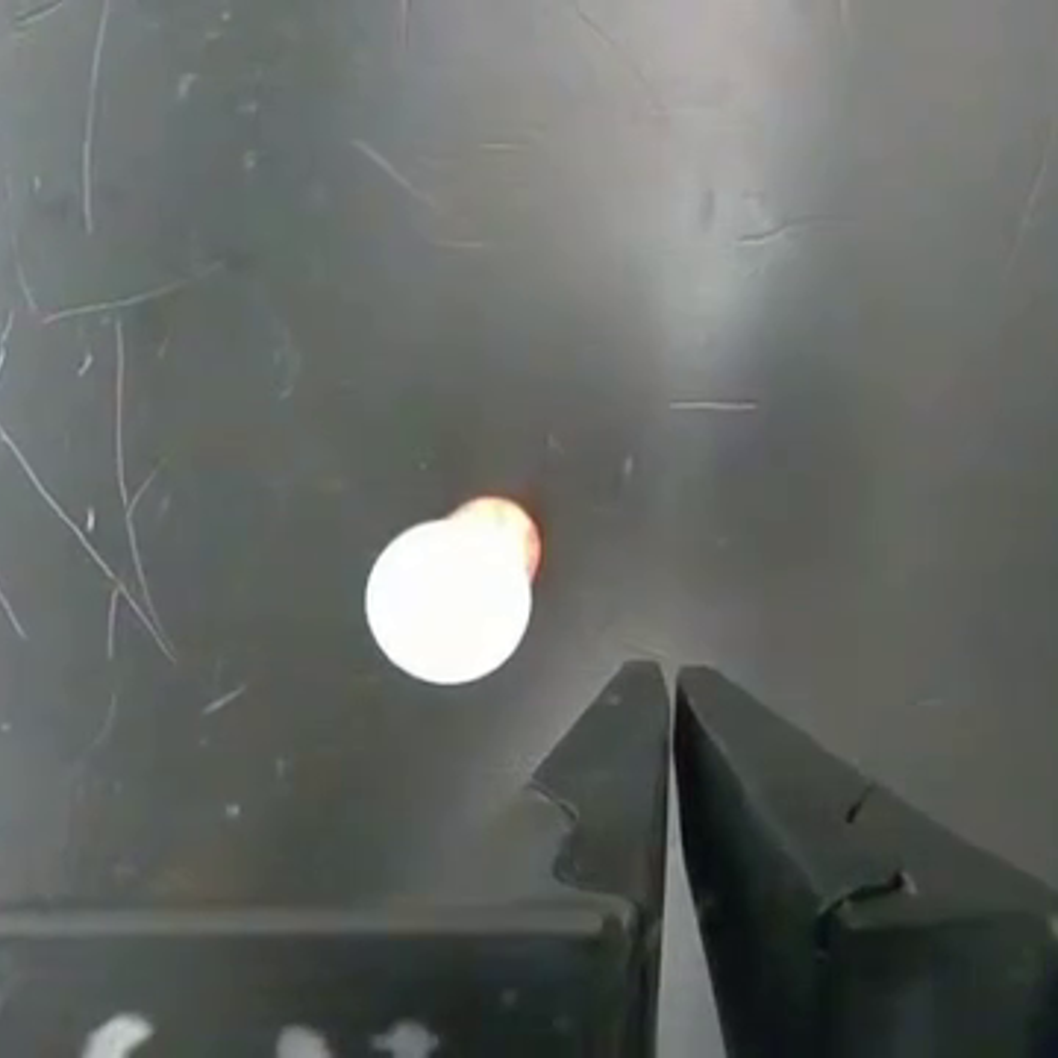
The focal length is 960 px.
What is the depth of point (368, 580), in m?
0.223
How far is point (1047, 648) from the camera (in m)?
0.224
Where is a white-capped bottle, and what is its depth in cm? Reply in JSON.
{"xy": [445, 598], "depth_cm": 16.3}
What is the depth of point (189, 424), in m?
0.217
